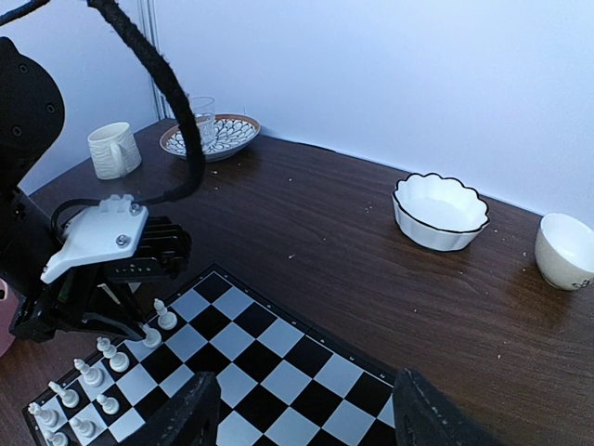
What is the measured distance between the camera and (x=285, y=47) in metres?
0.564

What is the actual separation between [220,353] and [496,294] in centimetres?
31.6

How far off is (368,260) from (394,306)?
0.073 m

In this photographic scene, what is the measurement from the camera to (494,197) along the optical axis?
0.509 metres

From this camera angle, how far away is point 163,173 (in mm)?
553

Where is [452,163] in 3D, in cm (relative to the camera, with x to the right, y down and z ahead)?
(27.4, -10.4, 52.1)

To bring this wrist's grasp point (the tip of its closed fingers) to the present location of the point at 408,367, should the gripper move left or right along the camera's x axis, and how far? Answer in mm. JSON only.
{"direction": "right", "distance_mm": 99}

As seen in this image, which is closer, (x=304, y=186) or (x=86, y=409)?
(x=86, y=409)

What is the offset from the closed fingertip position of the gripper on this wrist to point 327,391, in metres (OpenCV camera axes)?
(0.019, 0.086, 0.140)

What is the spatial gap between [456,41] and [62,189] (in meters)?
0.784

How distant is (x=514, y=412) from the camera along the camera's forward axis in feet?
0.688

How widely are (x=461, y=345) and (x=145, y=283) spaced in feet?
1.182

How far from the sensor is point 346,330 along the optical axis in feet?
0.980

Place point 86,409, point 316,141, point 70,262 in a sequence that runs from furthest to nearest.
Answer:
1. point 316,141
2. point 86,409
3. point 70,262

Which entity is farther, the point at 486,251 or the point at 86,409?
the point at 486,251

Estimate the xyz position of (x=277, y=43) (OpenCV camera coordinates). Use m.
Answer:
(-0.049, -0.357, 0.566)

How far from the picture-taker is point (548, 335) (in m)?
0.269

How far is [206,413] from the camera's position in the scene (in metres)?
0.083

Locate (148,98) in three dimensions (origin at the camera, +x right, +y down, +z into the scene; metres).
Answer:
(-0.442, -0.352, 0.794)

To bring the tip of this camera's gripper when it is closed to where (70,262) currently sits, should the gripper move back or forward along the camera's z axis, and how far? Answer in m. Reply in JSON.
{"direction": "forward", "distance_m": 0.049}

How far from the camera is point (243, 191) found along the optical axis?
19.48 inches

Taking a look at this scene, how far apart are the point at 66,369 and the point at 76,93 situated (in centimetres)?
65.1

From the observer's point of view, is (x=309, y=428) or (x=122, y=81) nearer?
(x=309, y=428)

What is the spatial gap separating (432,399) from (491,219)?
457 mm

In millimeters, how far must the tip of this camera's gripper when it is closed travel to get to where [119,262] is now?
121

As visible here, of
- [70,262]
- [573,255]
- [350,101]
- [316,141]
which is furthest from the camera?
[316,141]

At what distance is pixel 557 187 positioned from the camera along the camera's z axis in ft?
1.407
